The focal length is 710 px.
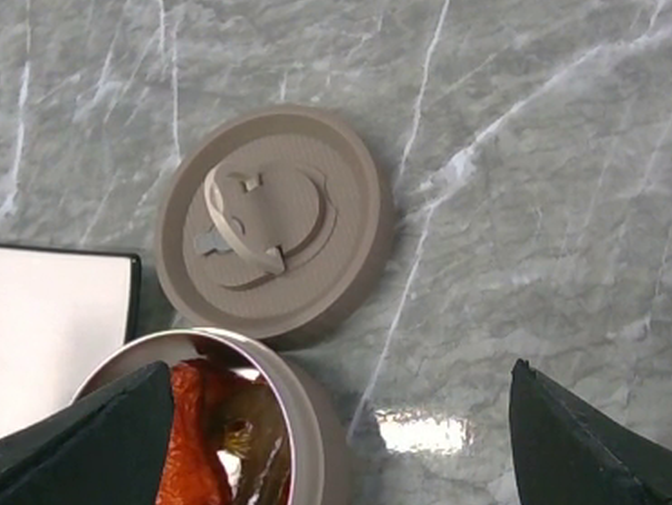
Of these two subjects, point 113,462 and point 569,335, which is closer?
point 113,462

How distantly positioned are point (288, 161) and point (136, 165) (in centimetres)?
10.0

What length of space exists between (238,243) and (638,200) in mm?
165

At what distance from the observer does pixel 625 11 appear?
31.5 cm

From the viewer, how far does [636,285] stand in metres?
0.274

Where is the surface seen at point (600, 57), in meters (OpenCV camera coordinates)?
(0.116, -0.086, 0.312)

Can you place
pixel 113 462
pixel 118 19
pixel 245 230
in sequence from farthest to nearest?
pixel 118 19 → pixel 245 230 → pixel 113 462

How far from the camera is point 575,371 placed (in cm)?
27.2

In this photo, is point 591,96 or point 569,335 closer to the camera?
point 569,335

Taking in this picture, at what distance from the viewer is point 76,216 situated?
0.395 metres

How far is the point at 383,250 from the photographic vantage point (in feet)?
1.026

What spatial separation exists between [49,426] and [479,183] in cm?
24.0

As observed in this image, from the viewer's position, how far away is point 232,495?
26.3cm

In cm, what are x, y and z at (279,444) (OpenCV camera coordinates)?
(-2.1, 7.2, 26.3)

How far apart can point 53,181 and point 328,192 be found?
0.586 feet

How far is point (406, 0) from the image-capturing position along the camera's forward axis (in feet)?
1.182

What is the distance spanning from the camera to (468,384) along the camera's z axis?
28.6cm

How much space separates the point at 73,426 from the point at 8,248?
0.308 meters

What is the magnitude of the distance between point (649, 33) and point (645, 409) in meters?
0.162

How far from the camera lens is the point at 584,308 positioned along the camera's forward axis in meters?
0.279

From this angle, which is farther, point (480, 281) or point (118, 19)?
point (118, 19)

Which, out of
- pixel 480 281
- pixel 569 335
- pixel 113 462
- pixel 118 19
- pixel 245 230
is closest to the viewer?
pixel 113 462

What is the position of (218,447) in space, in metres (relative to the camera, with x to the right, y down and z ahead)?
(-0.045, 0.075, 0.271)
